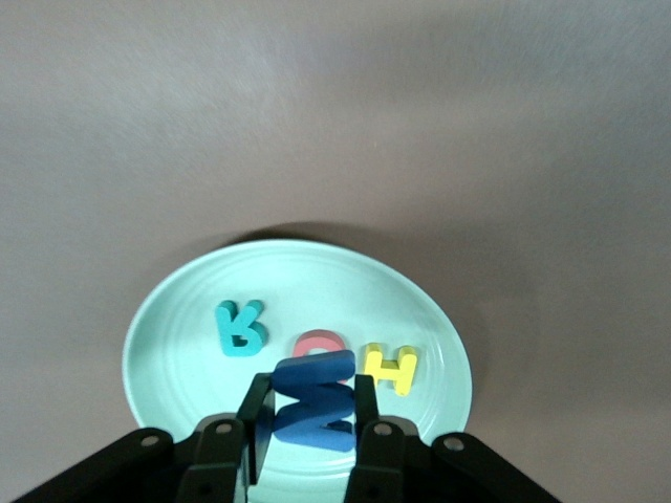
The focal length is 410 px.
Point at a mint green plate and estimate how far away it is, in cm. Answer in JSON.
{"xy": [312, 285], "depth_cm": 22.6}
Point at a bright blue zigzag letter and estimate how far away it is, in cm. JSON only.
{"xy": [312, 423], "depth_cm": 14.2}
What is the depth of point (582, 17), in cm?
17.9
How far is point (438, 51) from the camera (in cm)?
18.7
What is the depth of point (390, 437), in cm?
11.4
